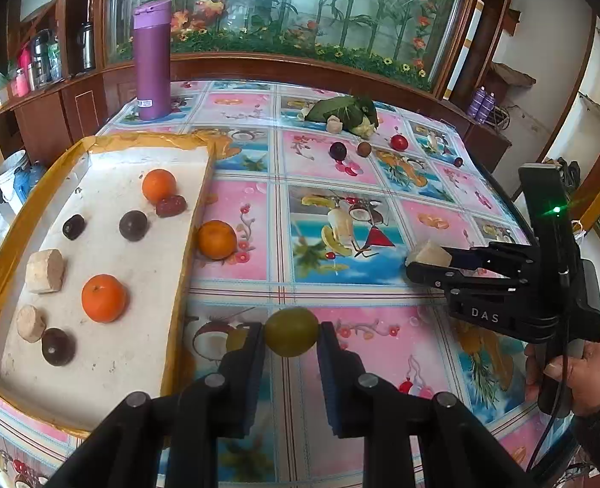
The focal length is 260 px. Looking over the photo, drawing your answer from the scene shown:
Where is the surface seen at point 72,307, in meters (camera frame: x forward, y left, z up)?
(0.148, 0.184, -0.047)

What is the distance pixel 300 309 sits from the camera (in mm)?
120

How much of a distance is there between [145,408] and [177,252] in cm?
16.3

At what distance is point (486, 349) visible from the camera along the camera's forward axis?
19.9 centimetres

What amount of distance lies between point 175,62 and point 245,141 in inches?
41.31

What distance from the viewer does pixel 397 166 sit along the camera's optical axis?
391mm

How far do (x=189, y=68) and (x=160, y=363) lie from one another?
130.3 cm

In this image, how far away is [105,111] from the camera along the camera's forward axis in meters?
0.983

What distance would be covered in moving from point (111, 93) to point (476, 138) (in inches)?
79.00

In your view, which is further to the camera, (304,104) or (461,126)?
(461,126)

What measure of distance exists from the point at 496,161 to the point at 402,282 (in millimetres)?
1716

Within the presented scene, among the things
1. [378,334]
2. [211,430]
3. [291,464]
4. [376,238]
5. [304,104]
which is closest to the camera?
[211,430]

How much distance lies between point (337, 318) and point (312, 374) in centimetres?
5.0

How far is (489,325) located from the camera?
0.424 feet

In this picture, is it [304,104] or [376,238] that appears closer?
[376,238]

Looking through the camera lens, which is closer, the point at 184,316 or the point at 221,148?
the point at 184,316

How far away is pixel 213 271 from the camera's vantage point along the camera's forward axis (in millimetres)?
203

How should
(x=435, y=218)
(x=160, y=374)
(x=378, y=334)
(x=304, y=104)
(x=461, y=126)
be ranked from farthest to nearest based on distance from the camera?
(x=461, y=126) > (x=304, y=104) > (x=435, y=218) > (x=378, y=334) > (x=160, y=374)

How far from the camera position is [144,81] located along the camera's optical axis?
315mm

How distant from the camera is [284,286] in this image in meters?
0.207

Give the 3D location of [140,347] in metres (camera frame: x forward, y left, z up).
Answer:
(0.147, 0.110, -0.070)

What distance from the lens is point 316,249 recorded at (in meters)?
0.239

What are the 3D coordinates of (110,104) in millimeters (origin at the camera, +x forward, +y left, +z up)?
(973, 981, 767)
